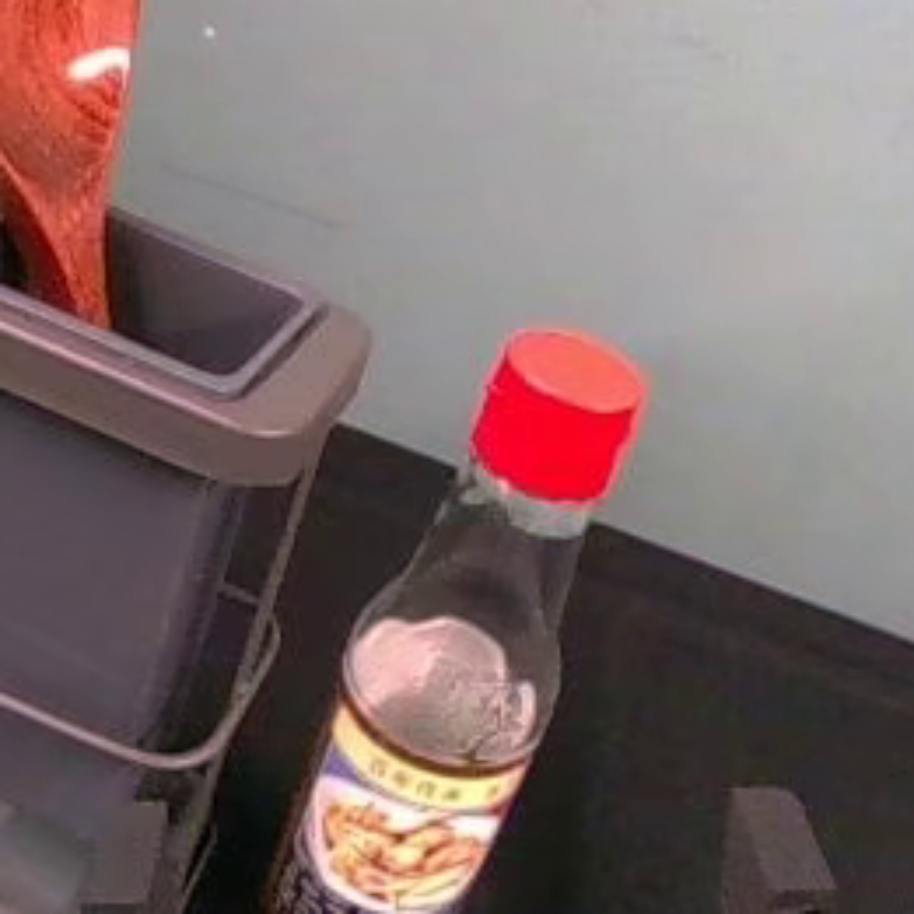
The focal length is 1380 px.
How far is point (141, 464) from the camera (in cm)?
24.9
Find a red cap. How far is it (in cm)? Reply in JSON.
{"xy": [562, 400], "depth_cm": 25.6}
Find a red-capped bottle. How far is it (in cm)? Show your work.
Position in the image: (446, 698)
Edges: (355, 631), (555, 698)
Span in pixels = sqrt((555 - 355)^2 + (698 - 631)^2) = 211 px
Actual span ≈ 4.4 cm
Depth = focal length * actual span / span in pixels = 1380 * 4.4 / 211 = 28.8 cm
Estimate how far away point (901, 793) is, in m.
0.46
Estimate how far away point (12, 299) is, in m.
0.24
